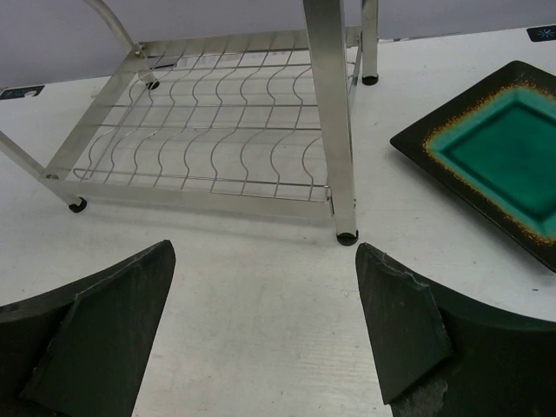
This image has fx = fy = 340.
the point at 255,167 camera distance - 45 centimeters
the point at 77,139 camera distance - 46 centimeters
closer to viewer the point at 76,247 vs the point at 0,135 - the point at 0,135
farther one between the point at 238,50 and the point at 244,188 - the point at 238,50
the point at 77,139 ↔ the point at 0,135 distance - 10 centimeters
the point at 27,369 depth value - 6 centimeters
